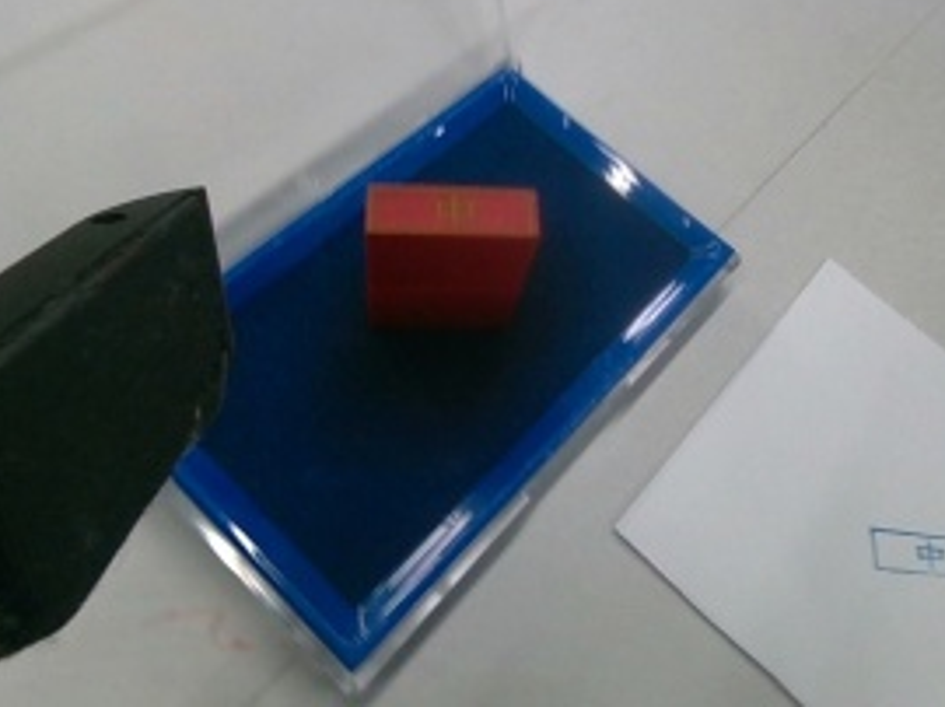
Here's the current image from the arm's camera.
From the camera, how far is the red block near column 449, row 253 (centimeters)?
I'd say 15 centimeters.

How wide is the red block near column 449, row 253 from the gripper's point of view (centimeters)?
It measures about 3 centimeters.

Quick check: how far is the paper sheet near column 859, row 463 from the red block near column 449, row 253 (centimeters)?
12 centimeters

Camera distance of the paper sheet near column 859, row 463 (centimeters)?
Approximately 20 centimeters.

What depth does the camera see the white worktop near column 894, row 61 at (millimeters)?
271 millimeters from the camera.

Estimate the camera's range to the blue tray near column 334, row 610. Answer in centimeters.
Its depth is about 15 centimeters.

